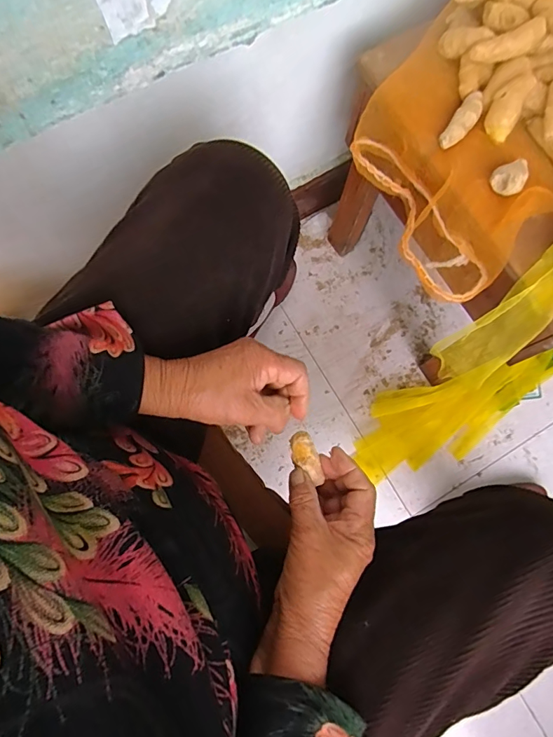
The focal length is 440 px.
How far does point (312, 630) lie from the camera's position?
29.1 centimetres

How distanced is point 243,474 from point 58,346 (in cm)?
25.9

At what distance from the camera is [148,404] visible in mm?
320

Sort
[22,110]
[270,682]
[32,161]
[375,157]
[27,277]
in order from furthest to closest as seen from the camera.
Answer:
1. [27,277]
2. [375,157]
3. [32,161]
4. [22,110]
5. [270,682]

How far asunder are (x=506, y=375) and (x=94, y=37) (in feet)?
2.61

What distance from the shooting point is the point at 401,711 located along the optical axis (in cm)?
30.2

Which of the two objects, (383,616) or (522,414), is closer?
(383,616)

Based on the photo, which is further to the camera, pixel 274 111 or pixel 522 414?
pixel 522 414

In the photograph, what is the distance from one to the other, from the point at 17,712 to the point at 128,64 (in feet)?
1.72

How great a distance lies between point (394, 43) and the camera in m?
0.51

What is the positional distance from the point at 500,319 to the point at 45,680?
48.2 cm

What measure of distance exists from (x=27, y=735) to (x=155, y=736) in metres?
0.05

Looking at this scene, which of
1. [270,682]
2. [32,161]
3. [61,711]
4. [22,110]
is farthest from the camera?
[32,161]

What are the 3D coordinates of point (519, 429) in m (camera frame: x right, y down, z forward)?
(0.462, 0.117, 0.829)

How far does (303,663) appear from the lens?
0.925ft

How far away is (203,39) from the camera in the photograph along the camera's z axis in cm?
46.6

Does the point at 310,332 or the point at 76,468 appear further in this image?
the point at 310,332

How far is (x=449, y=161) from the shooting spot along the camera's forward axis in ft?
1.57

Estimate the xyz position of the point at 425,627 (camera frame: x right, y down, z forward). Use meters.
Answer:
(0.110, 0.191, 0.317)

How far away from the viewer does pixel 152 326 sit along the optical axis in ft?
1.19

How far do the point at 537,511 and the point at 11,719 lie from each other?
14.65 inches

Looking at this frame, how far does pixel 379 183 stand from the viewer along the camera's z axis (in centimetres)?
53.8

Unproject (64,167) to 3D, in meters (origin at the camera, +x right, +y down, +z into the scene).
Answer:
(-0.244, -0.232, 0.506)
